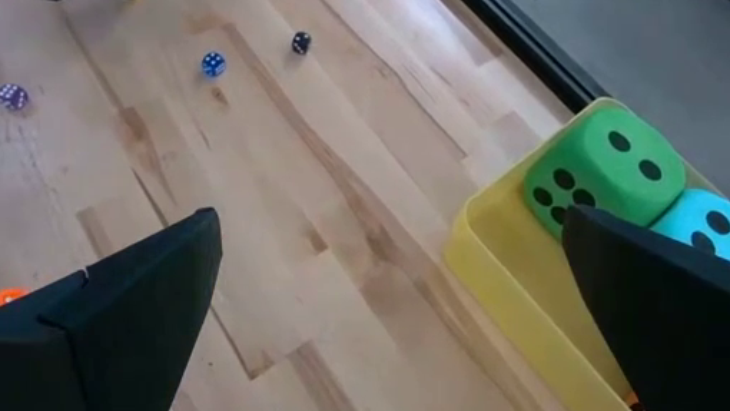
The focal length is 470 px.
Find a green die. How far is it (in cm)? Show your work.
Position in the image: (610, 169)
Edges: (552, 233), (656, 130)
Size in pixels = √((656 - 552)² + (233 - 130)²) = 146 px
Physical size ≈ 10.5 cm
Distance = focal length · physical size / size in pixels = 470 · 10.5 / 146 = 33.8 cm
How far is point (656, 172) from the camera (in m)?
0.317
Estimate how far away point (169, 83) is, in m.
0.374
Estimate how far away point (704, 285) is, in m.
0.069
